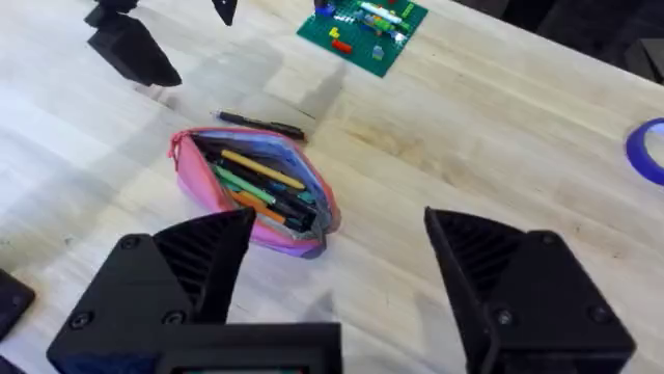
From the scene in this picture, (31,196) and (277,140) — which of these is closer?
(277,140)

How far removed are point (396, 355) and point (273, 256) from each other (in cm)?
19.2

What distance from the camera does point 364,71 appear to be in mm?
592

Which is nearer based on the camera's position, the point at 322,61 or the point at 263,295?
the point at 263,295

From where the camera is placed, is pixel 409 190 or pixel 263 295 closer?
pixel 263 295

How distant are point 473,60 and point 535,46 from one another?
0.110 meters

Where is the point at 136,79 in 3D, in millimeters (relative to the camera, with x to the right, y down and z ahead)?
(-198, -101, 376)

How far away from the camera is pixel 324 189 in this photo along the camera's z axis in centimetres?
43.0

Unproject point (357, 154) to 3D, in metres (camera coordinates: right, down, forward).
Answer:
(0.030, -0.039, 0.540)

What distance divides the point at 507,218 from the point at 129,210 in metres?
0.506

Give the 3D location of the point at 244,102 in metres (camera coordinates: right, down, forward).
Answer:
(-0.138, -0.118, 0.568)

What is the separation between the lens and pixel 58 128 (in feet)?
1.799

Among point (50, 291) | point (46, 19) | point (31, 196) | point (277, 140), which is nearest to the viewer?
point (277, 140)

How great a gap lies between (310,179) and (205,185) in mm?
120

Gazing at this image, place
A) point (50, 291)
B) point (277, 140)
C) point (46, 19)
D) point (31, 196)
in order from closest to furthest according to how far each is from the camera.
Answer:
point (277, 140), point (50, 291), point (31, 196), point (46, 19)

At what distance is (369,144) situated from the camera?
546 millimetres

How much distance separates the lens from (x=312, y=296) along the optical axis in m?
0.470

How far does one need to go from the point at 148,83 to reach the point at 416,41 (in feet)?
1.363

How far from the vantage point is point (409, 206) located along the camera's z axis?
0.514 m

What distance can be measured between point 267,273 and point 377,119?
267mm

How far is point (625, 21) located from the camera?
177.2 cm

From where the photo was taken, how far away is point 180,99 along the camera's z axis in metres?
0.569

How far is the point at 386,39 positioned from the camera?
61.0 centimetres
